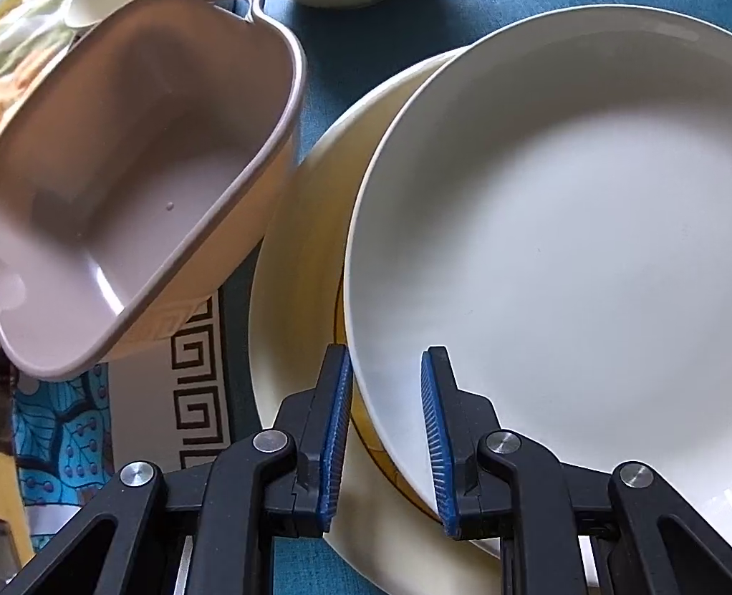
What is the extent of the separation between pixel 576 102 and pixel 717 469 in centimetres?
12.6

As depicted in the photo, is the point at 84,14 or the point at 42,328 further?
the point at 84,14

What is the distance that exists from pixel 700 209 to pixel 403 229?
3.92 inches

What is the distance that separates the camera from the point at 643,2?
16.8cm

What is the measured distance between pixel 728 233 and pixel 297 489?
144mm

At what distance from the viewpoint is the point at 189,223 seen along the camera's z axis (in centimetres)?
18.0

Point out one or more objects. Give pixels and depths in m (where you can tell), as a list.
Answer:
- yellow ring [380,455]
- pinkish handled bowl [130,182]: 0.194 m
- large white plate [610,246]: 0.122 m

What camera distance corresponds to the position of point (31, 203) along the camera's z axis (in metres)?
0.168

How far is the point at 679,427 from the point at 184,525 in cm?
12.7

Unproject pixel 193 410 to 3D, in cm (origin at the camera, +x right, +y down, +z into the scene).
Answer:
(-6.7, 4.5, 16.0)

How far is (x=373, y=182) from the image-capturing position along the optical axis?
0.398 feet

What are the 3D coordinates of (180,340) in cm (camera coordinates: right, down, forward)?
(-7.5, 1.9, 16.9)

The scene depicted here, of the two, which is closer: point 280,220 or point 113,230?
point 280,220

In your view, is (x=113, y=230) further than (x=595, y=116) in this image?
Yes

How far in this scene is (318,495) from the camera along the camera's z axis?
0.073 metres

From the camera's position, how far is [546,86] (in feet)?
0.415

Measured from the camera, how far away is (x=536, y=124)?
131mm

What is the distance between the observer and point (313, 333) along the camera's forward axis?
0.130 meters
